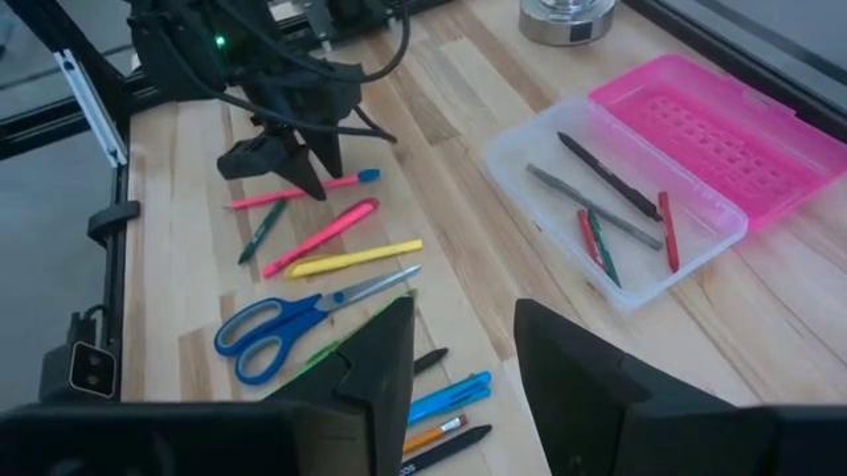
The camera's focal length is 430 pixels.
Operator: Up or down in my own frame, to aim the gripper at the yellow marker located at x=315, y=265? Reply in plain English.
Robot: For pointing at the yellow marker located at x=315, y=265, the required vertical shift in gripper coordinates is down.
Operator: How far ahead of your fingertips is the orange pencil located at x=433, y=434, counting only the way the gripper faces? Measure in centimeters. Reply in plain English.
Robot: For the fingertips to be even with the orange pencil located at x=433, y=434, the arm must advance 15.7 cm.
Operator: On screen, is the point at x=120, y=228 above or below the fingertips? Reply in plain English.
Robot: The point at x=120, y=228 appears above the fingertips in the photo.
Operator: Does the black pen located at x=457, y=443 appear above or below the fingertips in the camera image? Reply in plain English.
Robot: In the camera image, the black pen located at x=457, y=443 is below the fingertips.
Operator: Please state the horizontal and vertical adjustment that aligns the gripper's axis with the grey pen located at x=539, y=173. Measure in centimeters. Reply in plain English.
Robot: To center the grey pen located at x=539, y=173 on the tool axis, the gripper moves 10.8 cm right and 3.6 cm down.
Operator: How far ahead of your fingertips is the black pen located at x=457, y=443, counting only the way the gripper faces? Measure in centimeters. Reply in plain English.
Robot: For the fingertips to be even with the black pen located at x=457, y=443, the arm must advance 14.9 cm.
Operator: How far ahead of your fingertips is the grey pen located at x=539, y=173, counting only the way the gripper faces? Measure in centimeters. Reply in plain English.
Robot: For the fingertips to be even with the grey pen located at x=539, y=173, the arm must advance 35.1 cm.
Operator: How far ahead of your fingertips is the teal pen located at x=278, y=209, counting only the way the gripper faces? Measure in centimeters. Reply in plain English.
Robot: For the fingertips to be even with the teal pen located at x=278, y=209, the arm must advance 36.4 cm.
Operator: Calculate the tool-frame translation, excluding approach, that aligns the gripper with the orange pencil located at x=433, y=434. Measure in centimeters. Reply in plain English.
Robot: To line the gripper up with the orange pencil located at x=433, y=434 in its own frame, it should move 0.4 cm left and 19.5 cm down.
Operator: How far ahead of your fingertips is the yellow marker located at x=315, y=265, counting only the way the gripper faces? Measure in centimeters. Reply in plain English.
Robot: For the fingertips to be even with the yellow marker located at x=315, y=265, the arm must advance 29.1 cm.
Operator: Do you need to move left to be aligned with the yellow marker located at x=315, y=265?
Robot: yes
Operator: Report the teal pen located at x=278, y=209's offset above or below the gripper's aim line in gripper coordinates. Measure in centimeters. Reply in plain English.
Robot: The gripper's vertical error to the teal pen located at x=278, y=209, expressed in its own frame, is 7.9 cm down.
